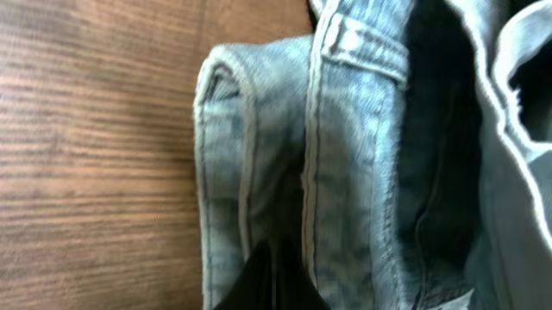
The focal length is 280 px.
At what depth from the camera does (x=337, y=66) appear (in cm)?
9.8

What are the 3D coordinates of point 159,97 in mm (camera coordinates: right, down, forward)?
(-38, -19, 90)

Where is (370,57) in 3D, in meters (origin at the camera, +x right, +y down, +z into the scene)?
(0.035, -0.037, 0.104)

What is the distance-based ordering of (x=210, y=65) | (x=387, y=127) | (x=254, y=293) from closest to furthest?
(x=254, y=293) → (x=210, y=65) → (x=387, y=127)

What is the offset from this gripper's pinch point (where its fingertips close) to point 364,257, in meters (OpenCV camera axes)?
(0.035, 0.005, 0.012)

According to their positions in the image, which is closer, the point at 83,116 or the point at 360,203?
the point at 83,116

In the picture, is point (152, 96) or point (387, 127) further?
point (387, 127)

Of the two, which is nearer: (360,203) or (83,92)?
(83,92)

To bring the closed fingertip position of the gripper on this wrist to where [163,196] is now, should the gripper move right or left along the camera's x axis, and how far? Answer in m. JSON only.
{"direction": "left", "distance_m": 0.038}

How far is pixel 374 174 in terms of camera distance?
106 mm

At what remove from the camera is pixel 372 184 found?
105mm

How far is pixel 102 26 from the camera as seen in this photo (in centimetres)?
7.9

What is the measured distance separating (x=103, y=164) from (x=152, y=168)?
1.4cm

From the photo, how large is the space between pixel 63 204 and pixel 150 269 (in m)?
0.036

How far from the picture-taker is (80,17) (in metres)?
0.076

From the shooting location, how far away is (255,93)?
8.5 cm

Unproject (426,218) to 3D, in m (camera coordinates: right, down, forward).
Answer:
(0.071, 0.030, 0.132)

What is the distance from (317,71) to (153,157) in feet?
0.204

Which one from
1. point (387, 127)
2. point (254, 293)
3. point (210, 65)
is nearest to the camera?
point (254, 293)

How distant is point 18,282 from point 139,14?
0.085 metres

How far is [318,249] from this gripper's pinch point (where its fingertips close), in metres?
0.018

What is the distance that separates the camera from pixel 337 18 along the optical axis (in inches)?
3.86

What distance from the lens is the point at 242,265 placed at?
10.5 cm

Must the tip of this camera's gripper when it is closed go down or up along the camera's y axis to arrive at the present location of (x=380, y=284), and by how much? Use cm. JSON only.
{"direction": "down", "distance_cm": 1.8}

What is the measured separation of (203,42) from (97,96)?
0.122ft

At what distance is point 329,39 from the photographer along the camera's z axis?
0.318ft

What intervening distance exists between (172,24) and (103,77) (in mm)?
27
